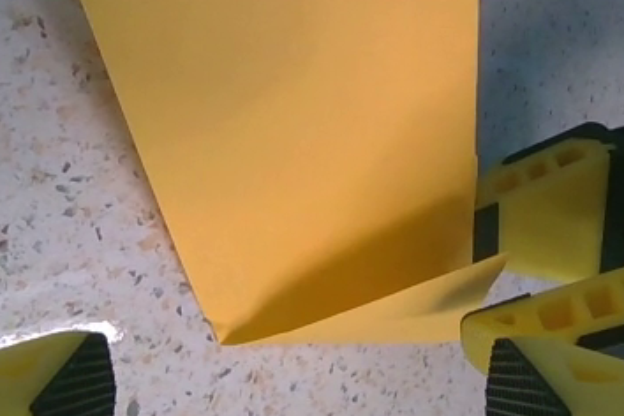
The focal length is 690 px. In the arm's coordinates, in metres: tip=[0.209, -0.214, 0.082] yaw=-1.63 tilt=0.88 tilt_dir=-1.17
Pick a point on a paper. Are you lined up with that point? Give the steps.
Paper: pixel (288, 48)
Going straight down, the gripper lands at: (42, 247)
Gap right in the image ≈ 0.046 m
Gap up in the image ≈ 0.042 m
Image right, in the arm's axes = (cos(yaw), sin(yaw)) = (cos(-1.63), sin(-1.63)) = (-0.059, -0.998)
Image up, in the arm's axes = (-sin(yaw), cos(yaw)) = (0.998, -0.059)
Move = gap right · image right + gap up · image up = 0.046 · (-0.059, -0.998) + 0.042 · (0.998, -0.059) = (0.039, -0.048) m
New position = tip + move = (0.209, -0.214) + (0.039, -0.048) = (0.248, -0.262) m
Length of the move = √(0.039² + (-0.048)²) = 0.062 m
Lined up (within 0.02 m)? 0.062 ≥ 0.02, so no
